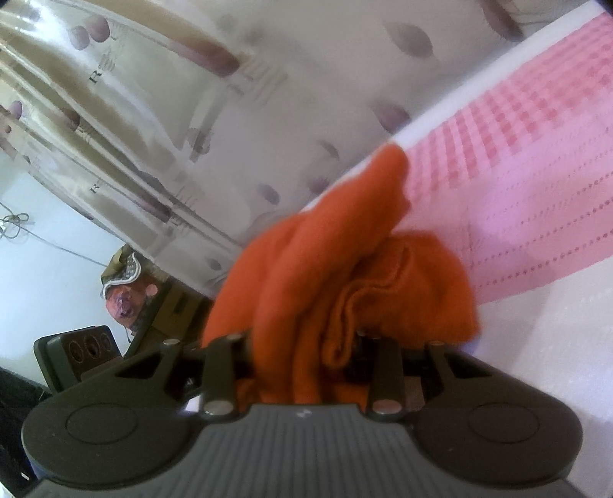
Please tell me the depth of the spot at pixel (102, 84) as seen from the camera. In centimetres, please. 52.8
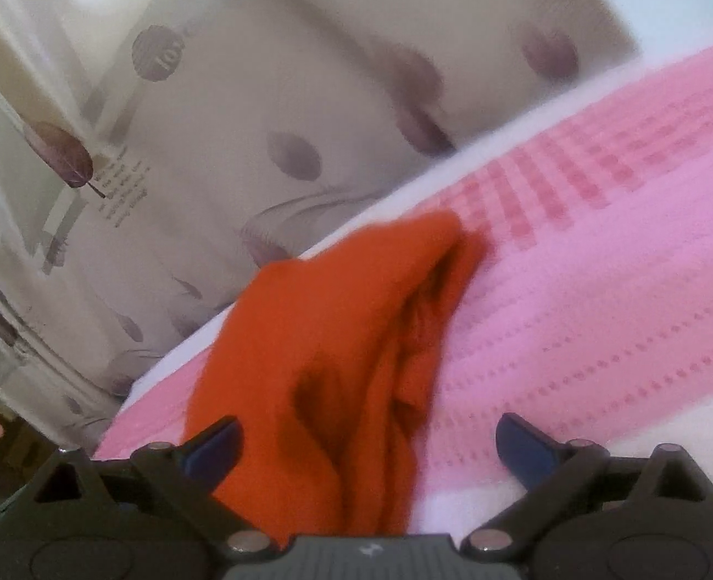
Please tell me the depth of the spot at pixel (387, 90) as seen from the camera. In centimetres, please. 40.7
